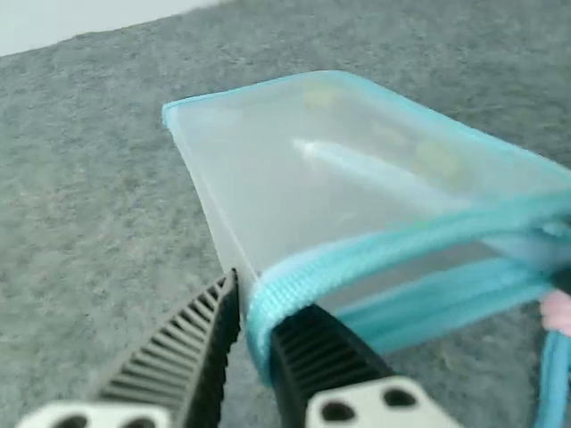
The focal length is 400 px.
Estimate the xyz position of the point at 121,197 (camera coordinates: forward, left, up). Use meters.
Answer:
(0.245, 0.098, 0.011)

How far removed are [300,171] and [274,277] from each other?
12.0cm

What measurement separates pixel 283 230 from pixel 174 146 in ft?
0.375

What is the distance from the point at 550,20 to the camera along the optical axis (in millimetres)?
296

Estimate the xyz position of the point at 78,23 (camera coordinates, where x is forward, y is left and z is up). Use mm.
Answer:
(348, 177, 165)

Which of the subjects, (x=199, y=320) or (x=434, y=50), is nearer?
(x=199, y=320)

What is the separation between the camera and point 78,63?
1.100 feet

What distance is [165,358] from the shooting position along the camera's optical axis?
0.088 meters

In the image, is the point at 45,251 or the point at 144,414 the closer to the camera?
the point at 144,414

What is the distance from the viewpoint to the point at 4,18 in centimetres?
33.1

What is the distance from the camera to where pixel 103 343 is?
0.631 ft

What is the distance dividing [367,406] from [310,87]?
0.229 metres

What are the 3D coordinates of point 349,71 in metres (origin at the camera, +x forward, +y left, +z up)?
(0.289, -0.047, 0.103)

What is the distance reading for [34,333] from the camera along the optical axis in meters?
0.199

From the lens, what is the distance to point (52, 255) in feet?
0.741

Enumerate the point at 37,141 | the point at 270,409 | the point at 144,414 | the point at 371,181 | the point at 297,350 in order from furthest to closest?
the point at 37,141 → the point at 371,181 → the point at 270,409 → the point at 297,350 → the point at 144,414

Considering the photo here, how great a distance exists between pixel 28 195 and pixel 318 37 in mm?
235

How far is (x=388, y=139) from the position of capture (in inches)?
9.19

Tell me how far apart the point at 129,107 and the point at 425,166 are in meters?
0.210

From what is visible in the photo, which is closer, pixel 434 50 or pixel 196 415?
pixel 196 415

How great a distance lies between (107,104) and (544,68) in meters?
0.306

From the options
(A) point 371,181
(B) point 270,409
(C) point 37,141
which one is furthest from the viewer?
(C) point 37,141

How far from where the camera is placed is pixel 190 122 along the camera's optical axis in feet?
0.828
